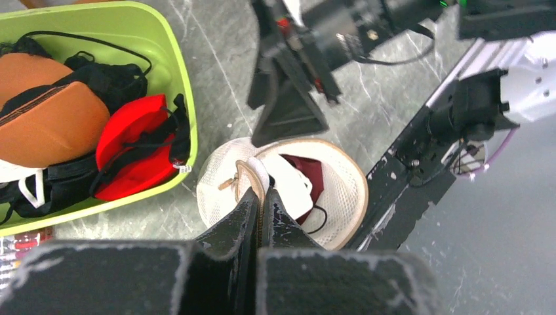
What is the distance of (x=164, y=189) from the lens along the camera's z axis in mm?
354

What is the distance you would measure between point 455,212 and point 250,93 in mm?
410

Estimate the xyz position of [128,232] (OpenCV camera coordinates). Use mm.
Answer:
(-219, 108, 414)

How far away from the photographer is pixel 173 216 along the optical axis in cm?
42.6

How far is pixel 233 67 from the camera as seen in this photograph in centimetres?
47.8

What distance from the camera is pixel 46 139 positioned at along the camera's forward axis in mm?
307

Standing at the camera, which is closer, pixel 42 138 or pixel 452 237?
pixel 42 138

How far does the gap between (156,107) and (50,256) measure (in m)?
0.33

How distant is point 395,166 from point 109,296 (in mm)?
504

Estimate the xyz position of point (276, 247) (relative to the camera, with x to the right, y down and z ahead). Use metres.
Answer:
(0.000, 0.023, 0.074)

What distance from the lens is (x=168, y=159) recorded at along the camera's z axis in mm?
373

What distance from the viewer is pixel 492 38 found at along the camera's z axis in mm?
202

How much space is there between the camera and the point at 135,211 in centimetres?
42.0

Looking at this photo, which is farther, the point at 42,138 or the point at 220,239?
the point at 42,138

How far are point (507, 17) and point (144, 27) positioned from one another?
0.43 meters

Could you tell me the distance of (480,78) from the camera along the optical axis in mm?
381

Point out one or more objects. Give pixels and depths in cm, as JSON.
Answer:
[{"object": "bin", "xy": [187, 111], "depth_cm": 38.1}]

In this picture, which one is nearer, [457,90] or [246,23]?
[457,90]
